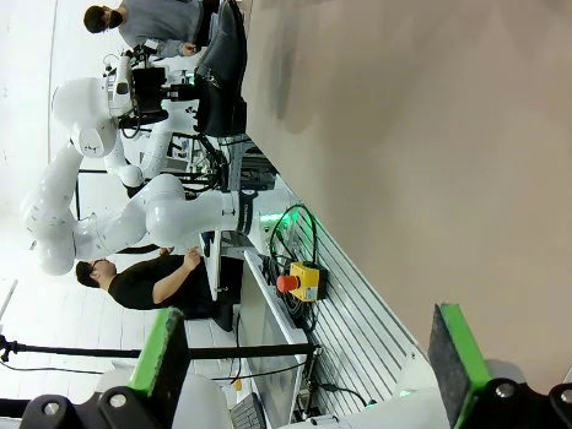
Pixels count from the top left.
Of point (x=28, y=300) and point (x=557, y=43), the lower depth value goes to point (x=557, y=43).
Between point (x=15, y=278) and point (x=57, y=381), the one more in the foreground is point (x=57, y=381).
The image puts point (x=249, y=365) at a depth of 1.39 metres.
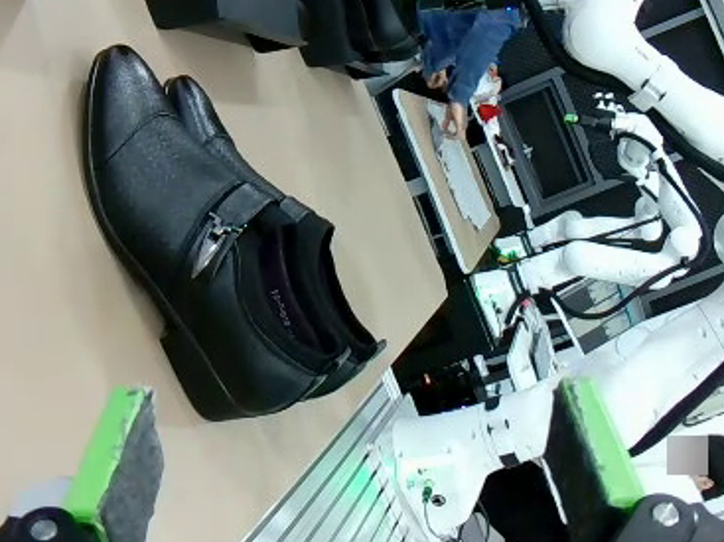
Of point (x=431, y=154) and point (x=115, y=136), the lower depth value goes to point (x=115, y=136).
The image puts point (x=54, y=154) at a depth of 0.43 metres.
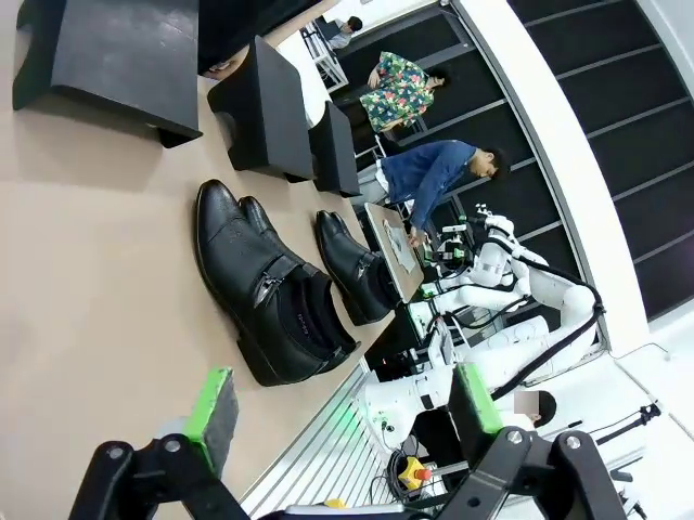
Of point (x=214, y=358) and point (x=247, y=112), the lower depth value goes to point (x=214, y=358).
The image puts point (x=292, y=493) at a depth of 0.65 metres.
